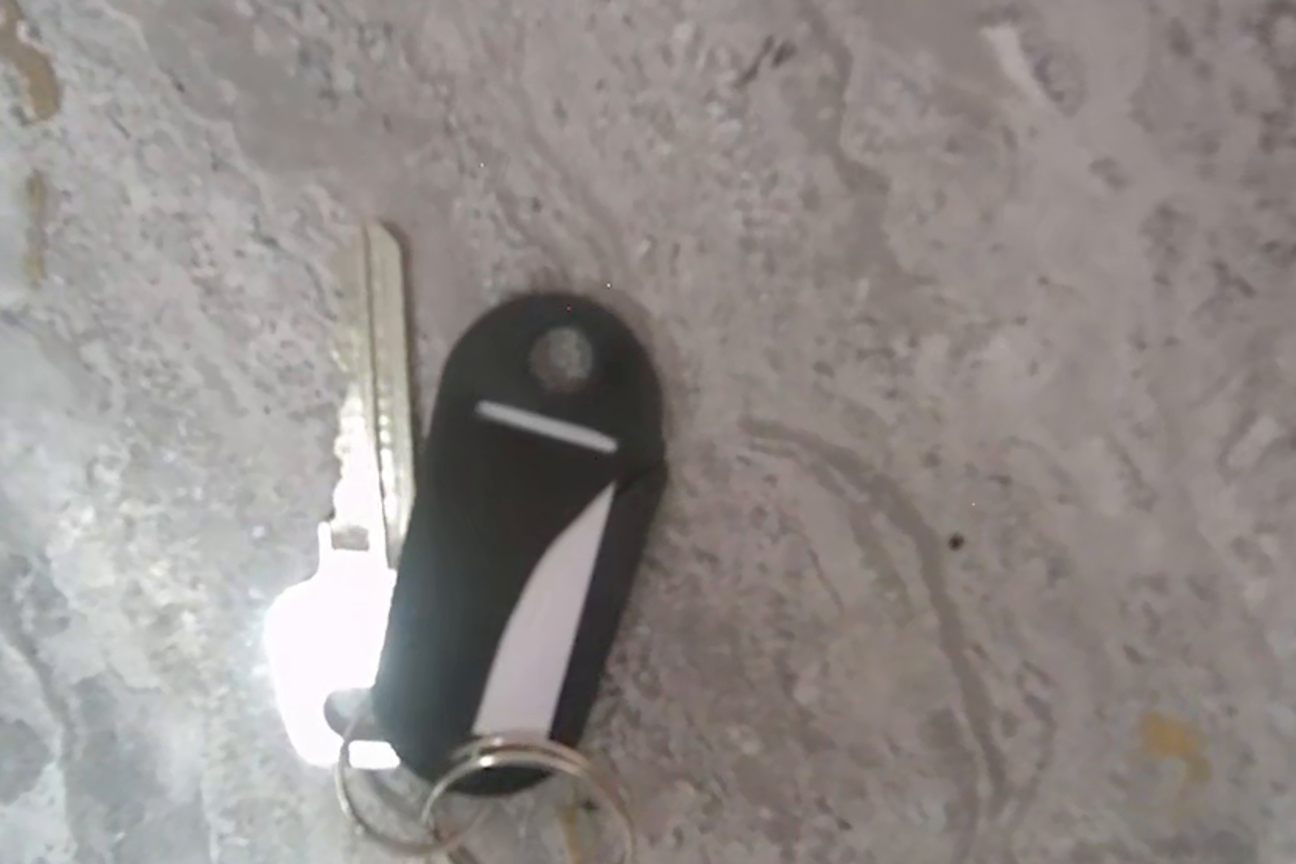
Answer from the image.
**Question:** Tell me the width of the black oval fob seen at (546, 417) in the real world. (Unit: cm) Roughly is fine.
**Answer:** Close to 2 cm.

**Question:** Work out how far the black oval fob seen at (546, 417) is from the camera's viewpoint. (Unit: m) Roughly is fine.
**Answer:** Approximately 0.10 m.

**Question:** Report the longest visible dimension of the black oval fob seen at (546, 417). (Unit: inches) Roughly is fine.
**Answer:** It's about 2 in long.

